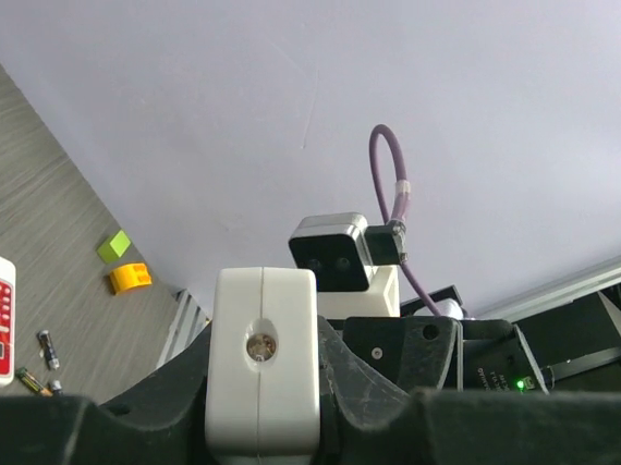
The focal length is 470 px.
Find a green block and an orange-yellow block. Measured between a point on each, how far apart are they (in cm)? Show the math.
Green block: at (113, 247), depth ≈ 66.2 cm
Orange-yellow block: at (130, 277), depth ≈ 65.0 cm
Difference across the image ≈ 4.9 cm
Depth difference = 66.2 − 65.0 = 1.2 cm
Straight-line distance = √(difference across the image² + depth difference²) = √(4.9² + 1.2²) = 5.0 cm
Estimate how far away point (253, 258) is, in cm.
80.7
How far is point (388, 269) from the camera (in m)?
0.278
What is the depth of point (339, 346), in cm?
10.9
